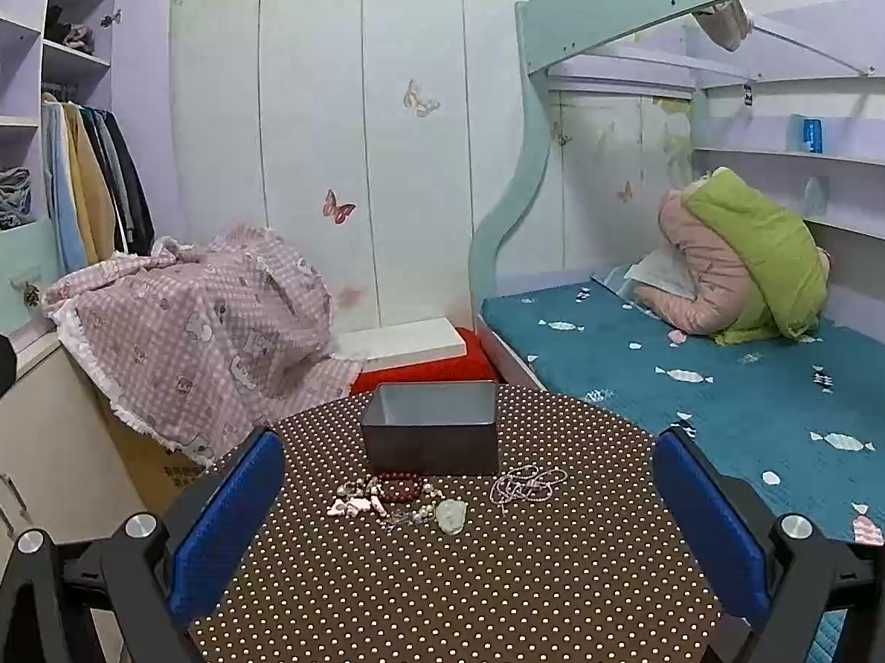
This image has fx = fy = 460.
the grey box how wide
Measure in cm.
14.0 centimeters
What is the direct line distance between the brown polka-dot cover @ x=541, y=638 and the grey box @ x=441, y=427, in cm?
23.3 centimeters
Where along the depth axis is the grey box, counting from the camera, in cm?
45.0 centimeters
